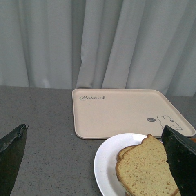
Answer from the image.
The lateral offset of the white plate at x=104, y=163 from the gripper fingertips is 52 millimeters right.
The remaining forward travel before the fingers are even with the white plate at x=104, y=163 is 172 millimeters.
